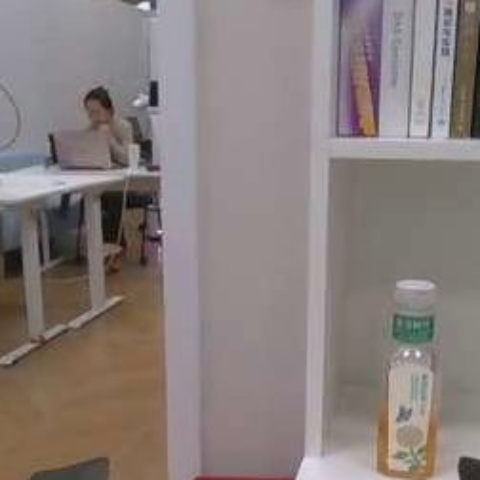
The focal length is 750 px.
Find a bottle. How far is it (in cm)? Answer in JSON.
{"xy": [410, 406], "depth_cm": 75.9}
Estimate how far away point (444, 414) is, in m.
0.95
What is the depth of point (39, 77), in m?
5.62
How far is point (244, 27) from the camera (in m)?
0.97
